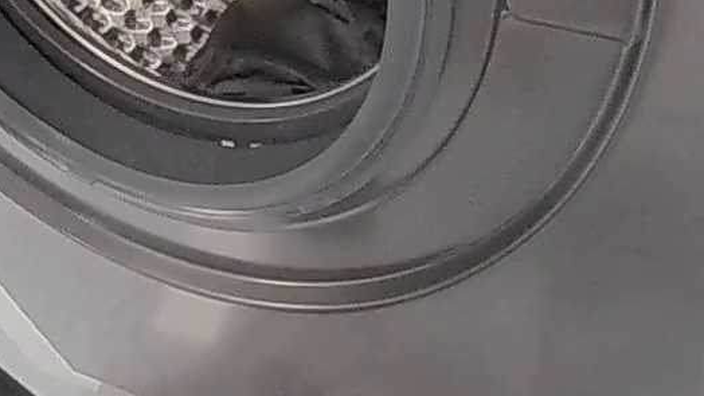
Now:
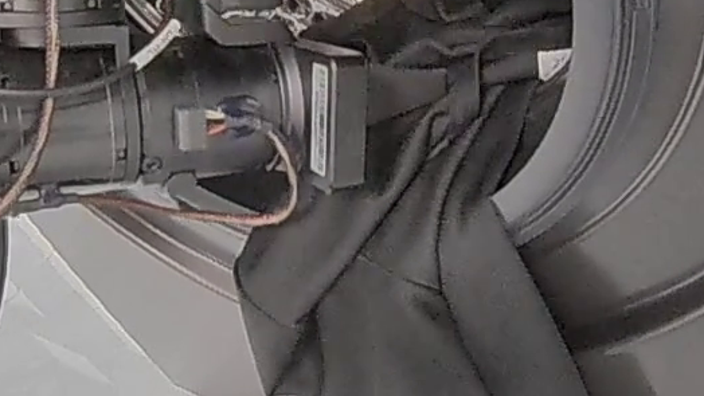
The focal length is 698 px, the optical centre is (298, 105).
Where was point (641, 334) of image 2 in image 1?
[480, 264]
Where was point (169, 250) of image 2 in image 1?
[62, 217]
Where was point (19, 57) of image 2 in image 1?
moved
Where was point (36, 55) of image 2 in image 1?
moved
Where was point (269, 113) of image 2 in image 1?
moved
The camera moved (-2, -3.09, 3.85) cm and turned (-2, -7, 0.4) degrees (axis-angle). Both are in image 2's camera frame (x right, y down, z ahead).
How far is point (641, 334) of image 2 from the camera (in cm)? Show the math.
In image 1: (480, 264)
Lens distortion: too large to triangulate
Depth by eye ~ 26.2 cm
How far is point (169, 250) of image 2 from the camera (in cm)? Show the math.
In image 1: (62, 217)
Lens distortion: too large to triangulate
Depth by eye ~ 43.1 cm
